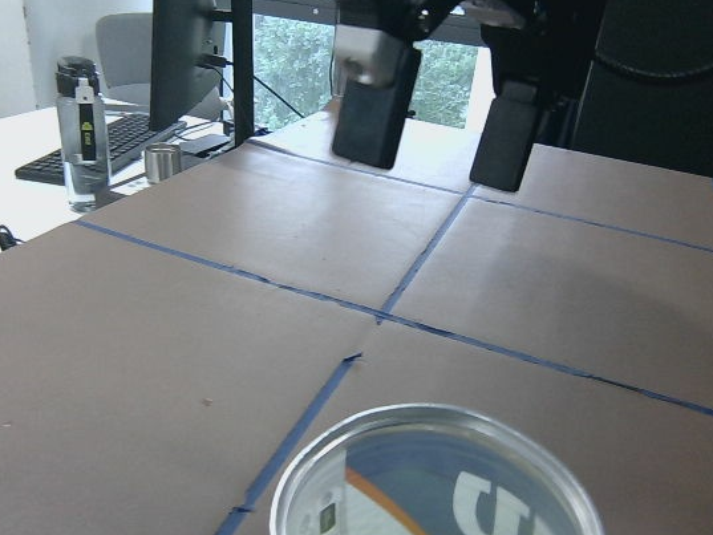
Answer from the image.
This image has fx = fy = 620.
Now find how far the point at (357, 280) is from the point at (40, 197). Answer in centimeters.
61.4
Now find how far the point at (493, 17) is from the point at (628, 329). Answer in centimeters.
46.5
Now find how far the point at (586, 323) is from the point at (251, 198). Answer in centimeters.
46.8
the point at (40, 197) further from lens than the point at (635, 401)
(yes/no)
yes
What's the range from the camera to the point at (251, 198)? Answer in centimeters.
86.0
